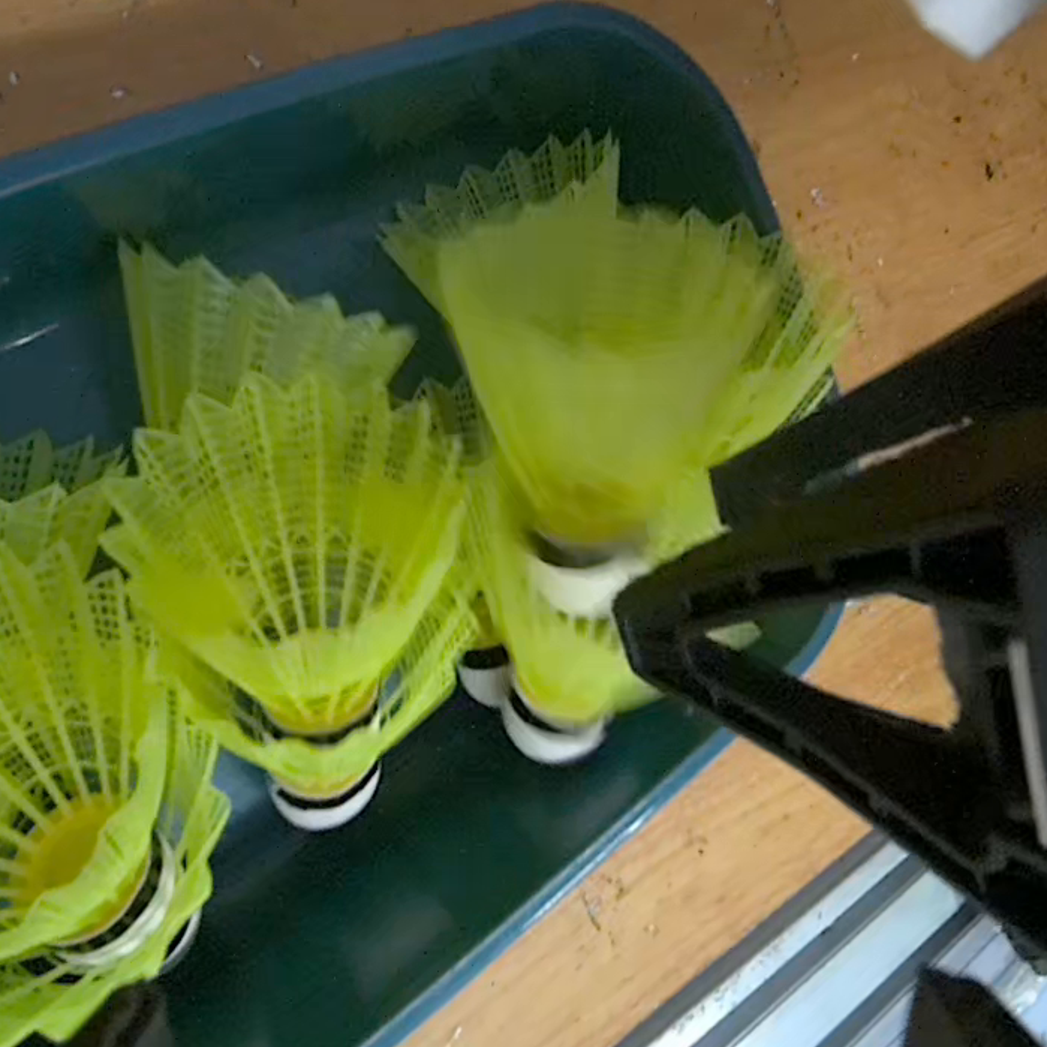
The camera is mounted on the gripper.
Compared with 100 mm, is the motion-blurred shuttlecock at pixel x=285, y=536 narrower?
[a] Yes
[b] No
a
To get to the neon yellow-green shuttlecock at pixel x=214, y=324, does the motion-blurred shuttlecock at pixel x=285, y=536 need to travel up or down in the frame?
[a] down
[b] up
b
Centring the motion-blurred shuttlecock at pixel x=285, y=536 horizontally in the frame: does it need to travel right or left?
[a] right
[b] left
a
